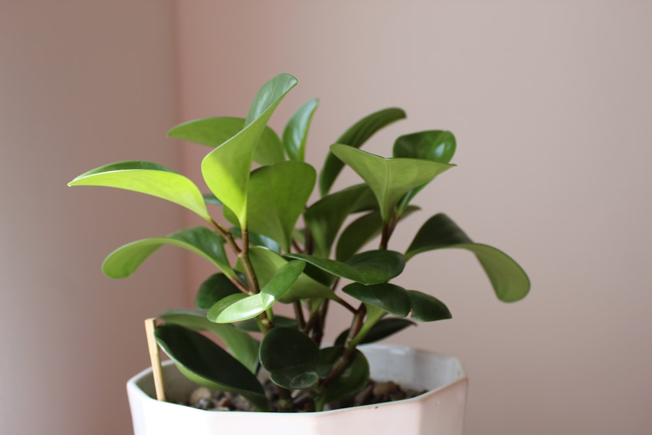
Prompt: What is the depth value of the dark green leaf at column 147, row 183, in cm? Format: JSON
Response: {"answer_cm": 42.8}

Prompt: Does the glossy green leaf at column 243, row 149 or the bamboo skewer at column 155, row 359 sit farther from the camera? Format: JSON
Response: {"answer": "bamboo skewer"}

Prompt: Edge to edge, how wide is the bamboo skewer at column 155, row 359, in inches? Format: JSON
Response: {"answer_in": 0.2}

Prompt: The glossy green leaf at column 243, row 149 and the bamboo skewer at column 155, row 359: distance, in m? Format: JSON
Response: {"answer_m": 0.130}

